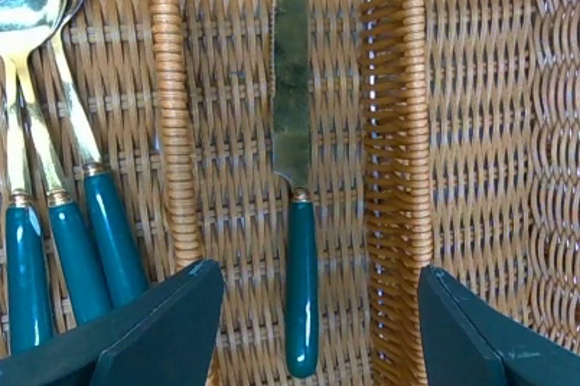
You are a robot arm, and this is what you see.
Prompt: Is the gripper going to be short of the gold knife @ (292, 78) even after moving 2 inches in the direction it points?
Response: Yes

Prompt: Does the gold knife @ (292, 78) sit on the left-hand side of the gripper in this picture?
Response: Yes

